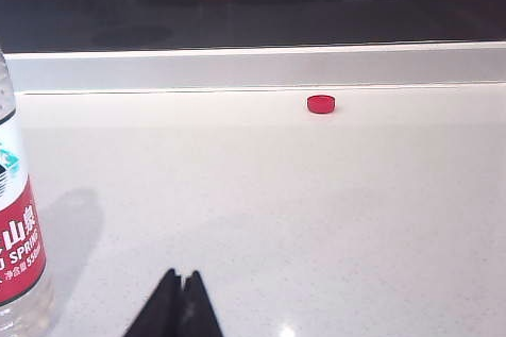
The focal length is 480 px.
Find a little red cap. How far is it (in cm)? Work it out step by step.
Location: (321, 104)
Edges: (307, 104), (334, 104)
Apparent span = 334 - 307 = 27 px
True span ~ 3.2 cm
Distance = focal length * true span / apparent span = 480 * 3.2 / 27 = 56.9 cm
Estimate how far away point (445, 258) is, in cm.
32.0
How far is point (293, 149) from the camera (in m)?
0.492
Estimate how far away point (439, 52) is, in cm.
64.1
